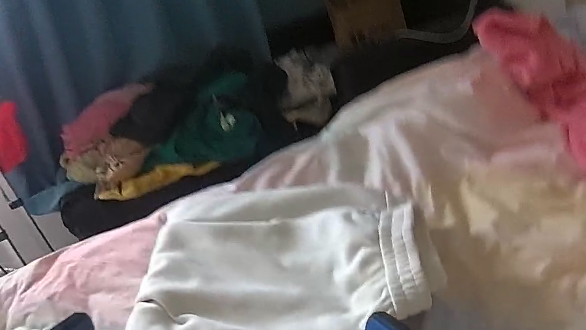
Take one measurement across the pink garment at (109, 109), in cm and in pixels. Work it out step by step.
Actual size: about 37.9 cm
Endpoints: (63, 148), (142, 83)
Size in the image = sqrt((142 - 63)^2 + (148 - 83)^2) = 102 px
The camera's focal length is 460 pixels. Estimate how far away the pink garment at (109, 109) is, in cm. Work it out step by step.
Distance = focal length * actual size / size in the image = 460 * 37.9 / 102 = 170.9 cm
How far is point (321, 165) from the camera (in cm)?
70.2
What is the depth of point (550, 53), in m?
0.608
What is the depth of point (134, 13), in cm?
162.8
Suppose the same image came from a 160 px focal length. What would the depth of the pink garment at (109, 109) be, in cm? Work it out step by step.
Distance = focal length * actual size / size in the image = 160 * 37.9 / 102 = 59.5 cm
